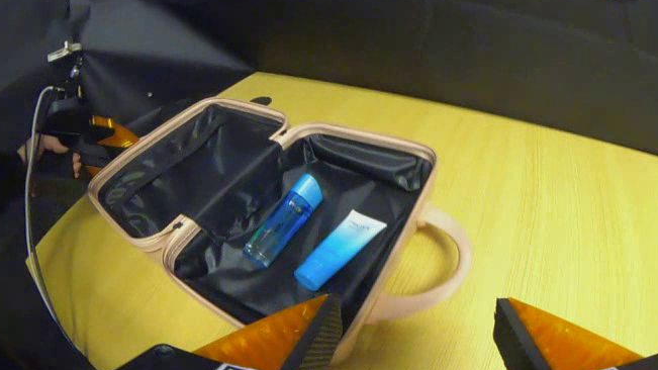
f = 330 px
- What distance is the suitcase at pixel (271, 196) from the camera at?
- 444 mm.
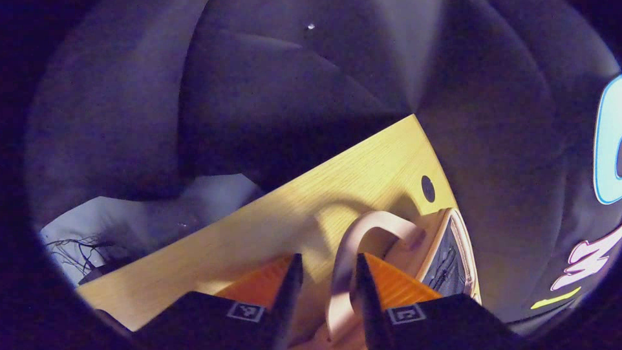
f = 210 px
- What distance is the suitcase handle at pixel (352, 253) from the camera at?
- 141 mm.
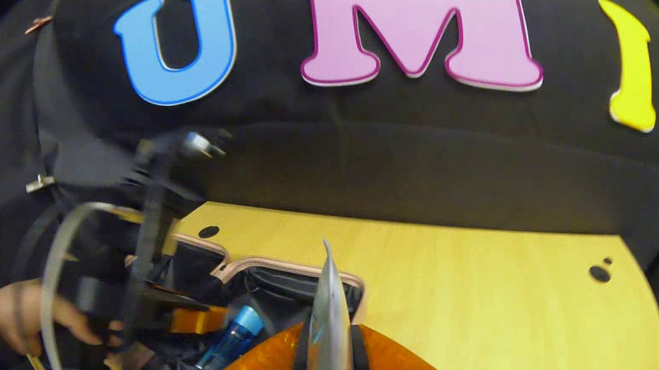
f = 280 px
- What distance is the silver tube at pixel (329, 335) from the camera at?
- 97 mm.
